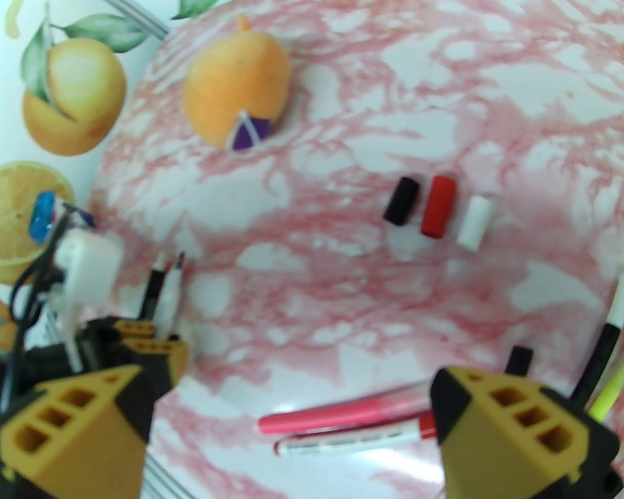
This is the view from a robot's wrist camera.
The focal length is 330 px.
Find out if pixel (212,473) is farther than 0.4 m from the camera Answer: No.
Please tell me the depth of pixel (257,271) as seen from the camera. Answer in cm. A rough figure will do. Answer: 26 cm.
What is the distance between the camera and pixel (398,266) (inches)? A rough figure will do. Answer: 8 in.
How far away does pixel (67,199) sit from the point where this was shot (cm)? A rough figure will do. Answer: 58 cm.
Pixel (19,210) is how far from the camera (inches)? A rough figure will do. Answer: 19 in.
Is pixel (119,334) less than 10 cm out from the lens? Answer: No.
